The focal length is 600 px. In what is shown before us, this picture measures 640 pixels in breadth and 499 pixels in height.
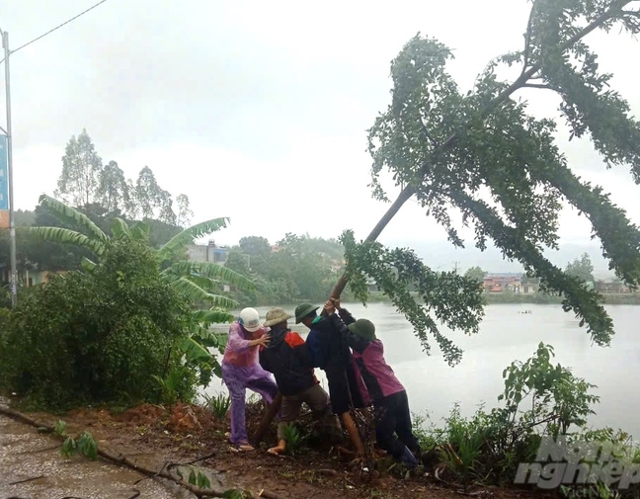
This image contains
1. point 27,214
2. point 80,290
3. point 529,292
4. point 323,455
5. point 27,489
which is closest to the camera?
point 27,489

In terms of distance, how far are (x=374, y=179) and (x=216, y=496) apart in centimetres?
292

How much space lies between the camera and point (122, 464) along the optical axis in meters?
5.14

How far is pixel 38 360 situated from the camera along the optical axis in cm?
735

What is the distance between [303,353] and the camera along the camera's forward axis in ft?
17.9

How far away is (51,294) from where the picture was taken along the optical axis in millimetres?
7300

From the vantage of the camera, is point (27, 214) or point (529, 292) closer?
point (529, 292)

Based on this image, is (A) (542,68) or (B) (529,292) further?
(B) (529,292)

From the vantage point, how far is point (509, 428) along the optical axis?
5183mm

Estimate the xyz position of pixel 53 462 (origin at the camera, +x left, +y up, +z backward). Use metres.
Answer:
(2.31, -1.86, -5.22)

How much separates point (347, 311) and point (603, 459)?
2.45 meters

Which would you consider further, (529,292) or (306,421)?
(529,292)

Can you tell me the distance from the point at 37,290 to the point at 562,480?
253 inches

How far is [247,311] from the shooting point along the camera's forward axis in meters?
5.81

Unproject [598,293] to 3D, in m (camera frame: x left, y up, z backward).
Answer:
(-2.29, -0.37, -4.89)

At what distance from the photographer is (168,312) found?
25.2ft

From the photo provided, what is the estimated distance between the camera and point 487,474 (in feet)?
16.4

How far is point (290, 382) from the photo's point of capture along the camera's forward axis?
5.41 metres

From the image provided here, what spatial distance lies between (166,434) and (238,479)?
1.70 m

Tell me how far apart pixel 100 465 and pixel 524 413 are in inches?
146

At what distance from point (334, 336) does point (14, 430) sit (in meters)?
3.80

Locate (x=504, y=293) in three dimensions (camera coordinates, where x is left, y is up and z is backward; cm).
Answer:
(-373, -90, -1207)

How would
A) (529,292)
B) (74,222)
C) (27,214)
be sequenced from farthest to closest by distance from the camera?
(27,214)
(74,222)
(529,292)
